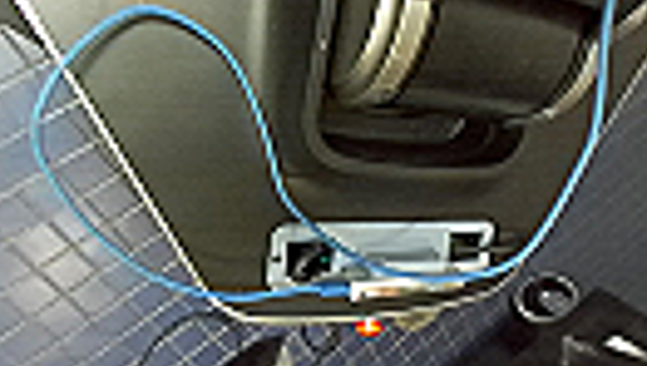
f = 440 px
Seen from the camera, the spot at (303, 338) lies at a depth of 82 cm.
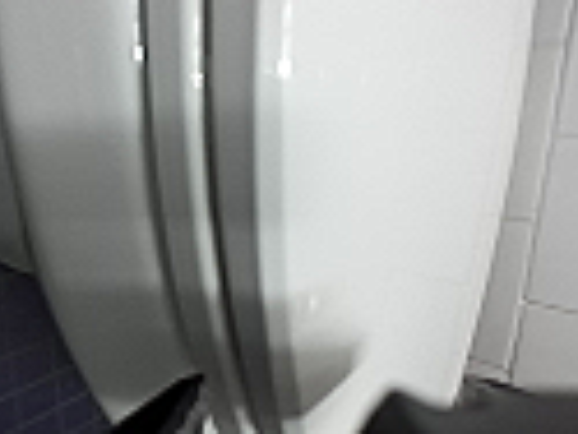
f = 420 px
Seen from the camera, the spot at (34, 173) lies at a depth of 12 cm.
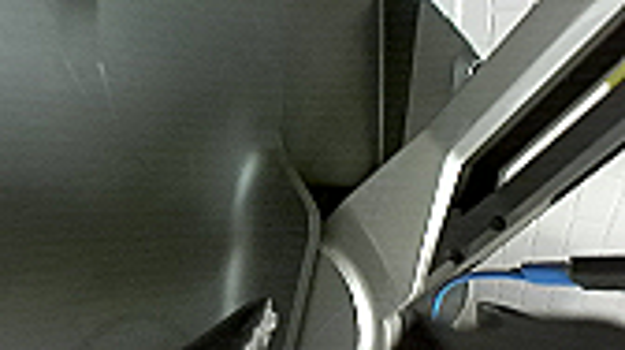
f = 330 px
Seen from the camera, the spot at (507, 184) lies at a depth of 19 cm.
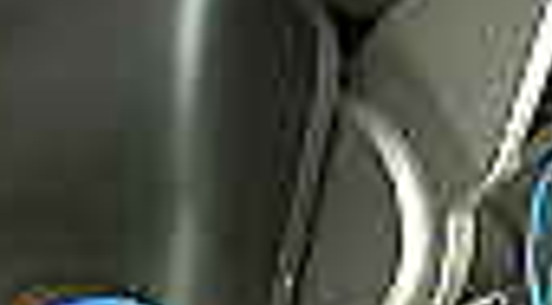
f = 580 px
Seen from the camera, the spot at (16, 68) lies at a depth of 20 cm.
